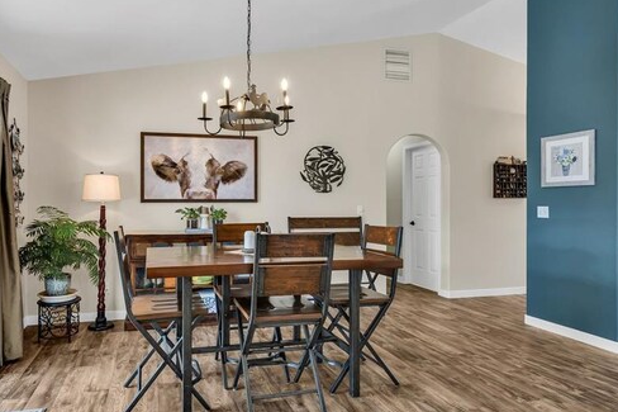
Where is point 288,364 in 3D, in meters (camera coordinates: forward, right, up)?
(2.99, -0.14, -1.01)

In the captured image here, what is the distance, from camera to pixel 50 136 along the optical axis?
176 inches

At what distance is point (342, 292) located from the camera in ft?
10.6

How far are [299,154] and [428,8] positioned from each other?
6.51 feet

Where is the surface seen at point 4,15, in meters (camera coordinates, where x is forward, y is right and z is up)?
(2.88, -1.95, 1.22)

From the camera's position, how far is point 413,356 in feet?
12.0

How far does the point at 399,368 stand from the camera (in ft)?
11.1

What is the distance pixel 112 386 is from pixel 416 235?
15.7 ft

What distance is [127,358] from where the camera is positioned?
3.52 meters

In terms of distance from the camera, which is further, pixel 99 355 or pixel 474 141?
pixel 474 141

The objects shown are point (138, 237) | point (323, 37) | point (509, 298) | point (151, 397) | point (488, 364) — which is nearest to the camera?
point (151, 397)

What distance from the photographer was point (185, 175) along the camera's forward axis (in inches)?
192

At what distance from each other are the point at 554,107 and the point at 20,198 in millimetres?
4906

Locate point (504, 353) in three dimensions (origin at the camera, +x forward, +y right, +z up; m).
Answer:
(3.80, 1.52, -1.15)

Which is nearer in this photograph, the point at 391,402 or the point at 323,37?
the point at 391,402

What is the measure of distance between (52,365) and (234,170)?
8.40ft

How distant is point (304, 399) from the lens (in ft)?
9.18

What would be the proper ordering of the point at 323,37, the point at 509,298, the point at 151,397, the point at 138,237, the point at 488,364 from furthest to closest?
the point at 509,298 → the point at 323,37 → the point at 138,237 → the point at 488,364 → the point at 151,397

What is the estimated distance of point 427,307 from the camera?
214 inches

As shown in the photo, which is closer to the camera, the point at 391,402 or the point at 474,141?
the point at 391,402

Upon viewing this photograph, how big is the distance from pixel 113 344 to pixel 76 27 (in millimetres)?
2529

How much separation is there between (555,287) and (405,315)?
1.42 metres

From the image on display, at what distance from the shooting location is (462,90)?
239 inches
